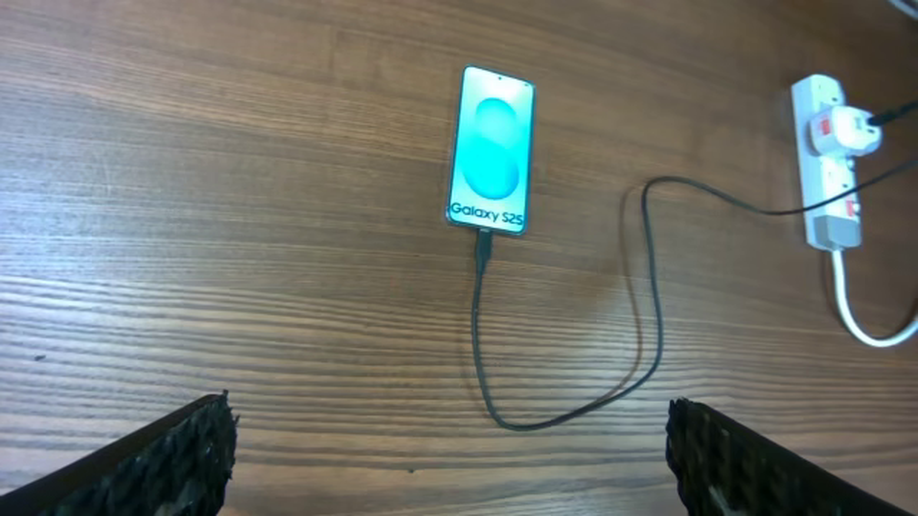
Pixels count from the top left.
What's the z-distance of the phone from the camera? Answer in a sentence.

I'd estimate 15.7 in.

State the lateral offset of the phone with respect to the gripper tips. Tell me briefly.

Roughly 1.1 in right for the phone.

